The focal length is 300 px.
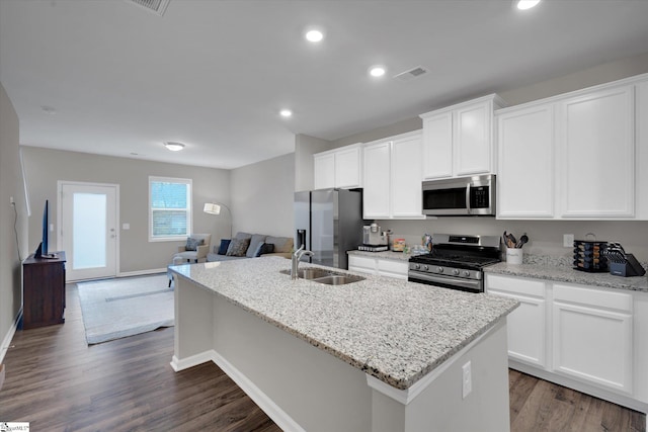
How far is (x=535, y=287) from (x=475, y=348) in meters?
1.54

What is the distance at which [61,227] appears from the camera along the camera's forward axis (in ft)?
18.7

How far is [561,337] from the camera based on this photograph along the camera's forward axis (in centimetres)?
226

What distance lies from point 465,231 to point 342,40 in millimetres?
2305

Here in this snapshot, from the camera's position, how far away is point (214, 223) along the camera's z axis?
24.9 ft

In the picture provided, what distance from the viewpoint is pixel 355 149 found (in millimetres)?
4051

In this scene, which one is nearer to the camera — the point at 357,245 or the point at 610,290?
the point at 610,290

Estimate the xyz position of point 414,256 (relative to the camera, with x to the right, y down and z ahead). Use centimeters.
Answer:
(99, 44, 328)

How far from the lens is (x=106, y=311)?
13.2 ft

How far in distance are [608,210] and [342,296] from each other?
85.5 inches

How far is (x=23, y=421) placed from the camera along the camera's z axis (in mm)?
1913

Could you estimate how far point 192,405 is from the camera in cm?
209

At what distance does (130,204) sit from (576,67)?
7424 millimetres

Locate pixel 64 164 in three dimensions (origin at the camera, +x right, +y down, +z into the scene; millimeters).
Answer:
(-4917, -978, 5703)

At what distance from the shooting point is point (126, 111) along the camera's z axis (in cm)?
359

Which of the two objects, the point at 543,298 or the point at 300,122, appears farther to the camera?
the point at 300,122

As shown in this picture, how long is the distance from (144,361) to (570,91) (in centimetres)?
443

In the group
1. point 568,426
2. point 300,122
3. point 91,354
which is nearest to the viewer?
point 568,426

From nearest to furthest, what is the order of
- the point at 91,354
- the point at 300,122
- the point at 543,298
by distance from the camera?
1. the point at 543,298
2. the point at 91,354
3. the point at 300,122

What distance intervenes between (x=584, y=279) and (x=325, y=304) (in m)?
1.97

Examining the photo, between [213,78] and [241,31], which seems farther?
[213,78]

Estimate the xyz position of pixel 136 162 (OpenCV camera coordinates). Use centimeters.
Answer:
(-404, -115, 648)

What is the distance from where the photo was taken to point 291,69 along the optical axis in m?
2.55
